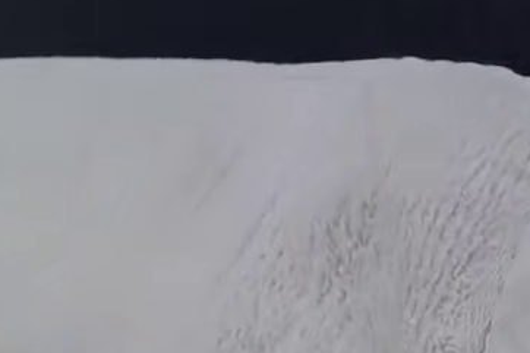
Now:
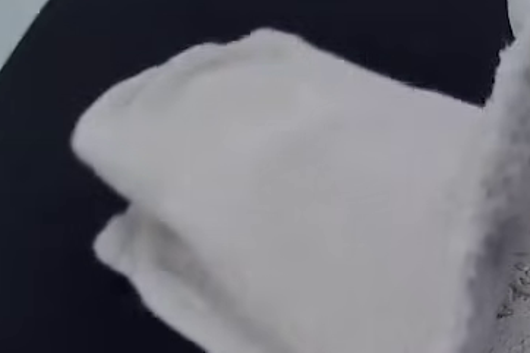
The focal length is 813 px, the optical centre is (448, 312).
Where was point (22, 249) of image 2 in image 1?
out of view
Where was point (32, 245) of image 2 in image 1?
out of view
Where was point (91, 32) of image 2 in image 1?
out of view
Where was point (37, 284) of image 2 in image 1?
out of view
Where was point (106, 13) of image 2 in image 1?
out of view
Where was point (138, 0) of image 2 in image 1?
out of view
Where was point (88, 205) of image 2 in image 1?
out of view
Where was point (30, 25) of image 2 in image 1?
out of view
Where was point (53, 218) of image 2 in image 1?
out of view
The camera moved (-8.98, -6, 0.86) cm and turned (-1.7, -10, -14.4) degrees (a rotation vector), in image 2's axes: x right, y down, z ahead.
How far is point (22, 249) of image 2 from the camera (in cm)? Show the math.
Match in image 1: out of view, so can't triangulate
Estimated depth: about 38.3 cm
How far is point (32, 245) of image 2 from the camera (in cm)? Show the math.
Match in image 1: out of view, so can't triangulate
Estimated depth: about 37.9 cm
